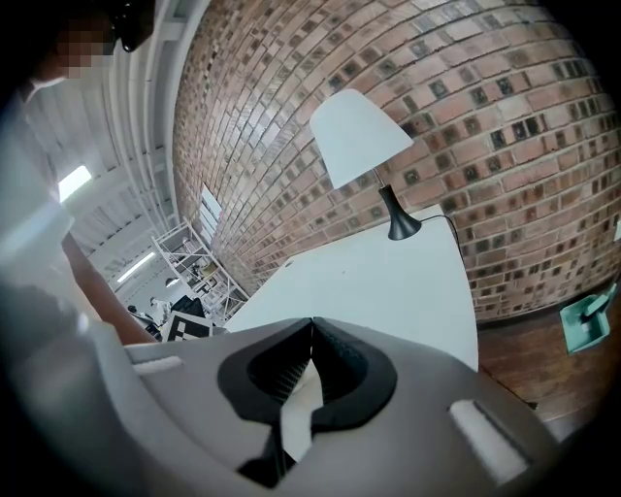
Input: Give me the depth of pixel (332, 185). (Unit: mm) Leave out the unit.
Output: 517
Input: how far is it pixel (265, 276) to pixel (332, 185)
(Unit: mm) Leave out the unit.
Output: 1129
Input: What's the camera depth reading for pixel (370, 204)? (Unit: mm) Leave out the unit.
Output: 483
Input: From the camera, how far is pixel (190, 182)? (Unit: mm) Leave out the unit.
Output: 1183
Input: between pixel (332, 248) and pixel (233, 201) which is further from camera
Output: pixel (233, 201)
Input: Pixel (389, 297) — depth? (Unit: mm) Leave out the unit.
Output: 228
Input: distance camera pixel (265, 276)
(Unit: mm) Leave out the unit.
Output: 1373
